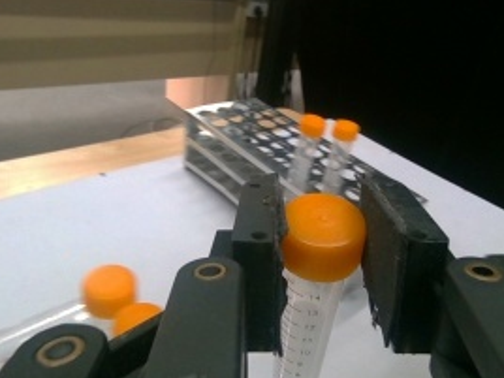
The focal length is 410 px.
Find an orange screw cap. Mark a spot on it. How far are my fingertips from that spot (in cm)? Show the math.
Where the fingertips would meet: at (314, 210), depth ≈ 11.2 cm
Orange screw cap: at (326, 226), depth ≈ 9.7 cm
Ahead = object depth − fingertip depth = 9.7 − 11.2 = -1.5 cm
Right of the fingertips ≈ 0.1 cm
Down from the fingertips ≈ 0.4 cm
Total distance = √(ahead² + right² + down²) = √((-1.5)² + 0.1² + 0.4²) = 1.6 cm
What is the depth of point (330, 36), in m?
1.456
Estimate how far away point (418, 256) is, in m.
0.076
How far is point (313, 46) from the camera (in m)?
1.533
